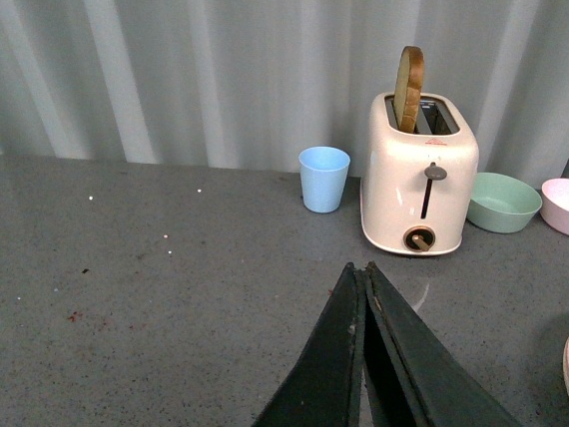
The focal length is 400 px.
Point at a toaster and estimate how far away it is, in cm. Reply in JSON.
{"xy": [417, 180], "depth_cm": 46.7}
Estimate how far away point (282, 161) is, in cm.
73.9
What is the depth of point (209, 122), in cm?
68.7
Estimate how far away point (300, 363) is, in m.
0.065
